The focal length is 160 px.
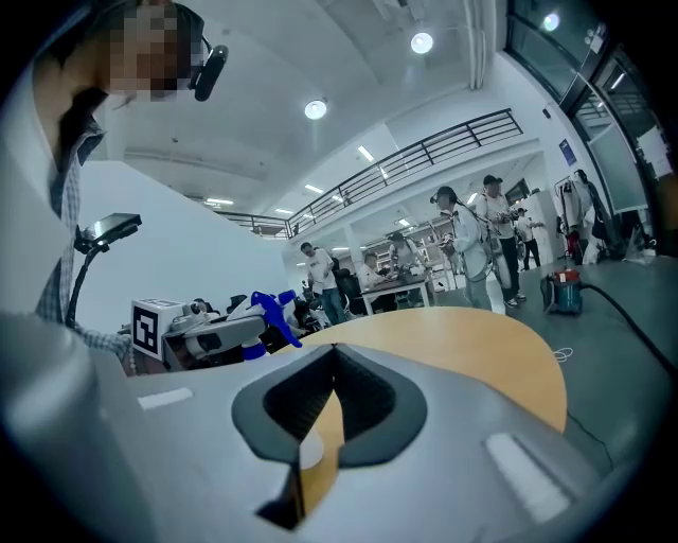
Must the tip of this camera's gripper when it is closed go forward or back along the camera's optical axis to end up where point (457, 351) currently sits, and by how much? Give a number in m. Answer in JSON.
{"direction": "forward", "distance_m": 0.202}

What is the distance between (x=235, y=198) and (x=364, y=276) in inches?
216.77

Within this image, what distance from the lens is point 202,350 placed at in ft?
0.463

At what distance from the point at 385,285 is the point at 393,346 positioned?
4.551ft

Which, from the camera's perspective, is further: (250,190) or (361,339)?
(250,190)

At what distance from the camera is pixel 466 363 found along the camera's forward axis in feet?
0.837

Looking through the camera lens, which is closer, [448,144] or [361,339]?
[361,339]

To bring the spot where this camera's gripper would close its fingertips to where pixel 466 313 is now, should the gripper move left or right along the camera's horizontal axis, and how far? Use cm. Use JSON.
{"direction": "right", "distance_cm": 46.1}

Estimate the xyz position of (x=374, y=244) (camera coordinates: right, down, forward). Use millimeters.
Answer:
(1108, -761, 5058)

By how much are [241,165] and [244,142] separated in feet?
2.641

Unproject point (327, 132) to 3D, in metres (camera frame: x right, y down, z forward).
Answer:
(-0.304, -3.380, 3.270)

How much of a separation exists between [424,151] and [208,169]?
5.433 m

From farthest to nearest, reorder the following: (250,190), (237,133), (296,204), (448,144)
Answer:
1. (296,204)
2. (250,190)
3. (237,133)
4. (448,144)

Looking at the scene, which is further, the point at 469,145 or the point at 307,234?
the point at 307,234

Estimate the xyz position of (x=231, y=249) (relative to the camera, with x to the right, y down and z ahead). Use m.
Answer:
(-1.663, -0.280, 2.170)

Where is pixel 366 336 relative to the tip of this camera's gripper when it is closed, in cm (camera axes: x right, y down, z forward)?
(11.3, 22.9, 51.5)

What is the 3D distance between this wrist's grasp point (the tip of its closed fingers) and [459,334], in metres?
0.459

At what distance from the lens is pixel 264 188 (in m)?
4.723

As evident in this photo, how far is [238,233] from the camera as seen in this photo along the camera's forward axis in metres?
2.365

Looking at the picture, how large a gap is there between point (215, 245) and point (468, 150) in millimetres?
4539

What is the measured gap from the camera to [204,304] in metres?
1.496

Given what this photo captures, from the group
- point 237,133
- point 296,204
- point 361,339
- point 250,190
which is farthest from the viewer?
point 296,204

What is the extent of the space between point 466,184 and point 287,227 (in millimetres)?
4833

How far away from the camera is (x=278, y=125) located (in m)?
2.828

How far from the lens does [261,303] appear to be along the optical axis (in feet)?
0.654

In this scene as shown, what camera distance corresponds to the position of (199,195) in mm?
4020

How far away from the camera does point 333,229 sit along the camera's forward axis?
3831mm
